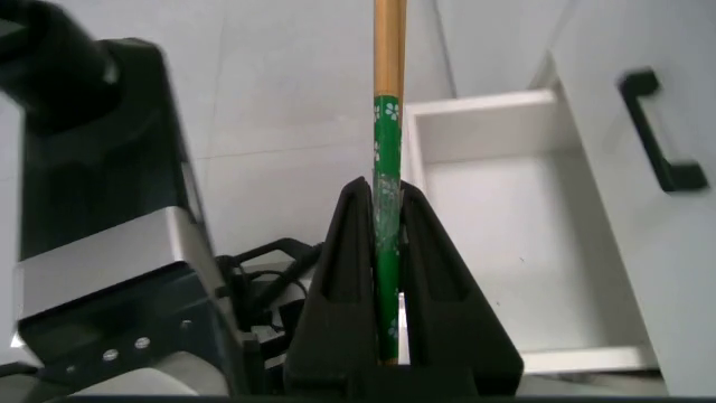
When you look at this photo, can you tell me which of the two, the spot at pixel column 698, row 307 or the spot at pixel column 269, row 205, is positioned farther away from the camera that took it?
spot at pixel column 269, row 205
Which is at a greater distance from the camera, the spot at pixel column 452, row 177 or the spot at pixel column 413, row 40?
spot at pixel column 413, row 40
camera distance: the spot at pixel column 266, row 209 less than the spot at pixel column 540, row 296?
No
camera to the spot at pixel column 458, row 186 distance pls
I need it in mm. Leave out the unit.
566
